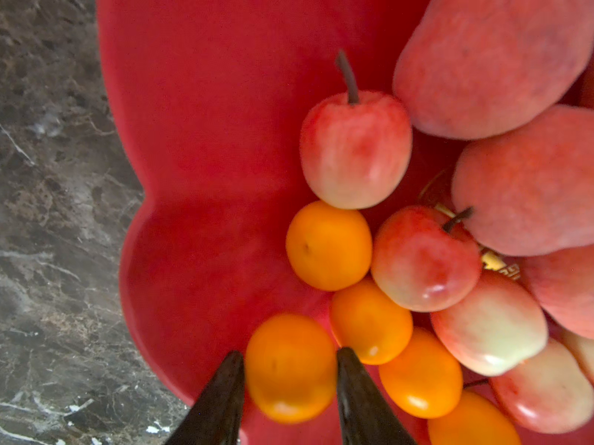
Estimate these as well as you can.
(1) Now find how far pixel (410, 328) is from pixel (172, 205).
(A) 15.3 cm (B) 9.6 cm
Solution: B
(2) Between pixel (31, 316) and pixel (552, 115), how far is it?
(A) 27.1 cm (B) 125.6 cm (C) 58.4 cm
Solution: A
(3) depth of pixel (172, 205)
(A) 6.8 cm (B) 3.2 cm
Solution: A
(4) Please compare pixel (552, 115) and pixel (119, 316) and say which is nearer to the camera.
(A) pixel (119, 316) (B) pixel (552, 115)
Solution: B
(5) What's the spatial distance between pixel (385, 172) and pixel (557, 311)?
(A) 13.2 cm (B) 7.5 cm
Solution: B
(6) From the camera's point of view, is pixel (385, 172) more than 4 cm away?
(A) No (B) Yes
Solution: B
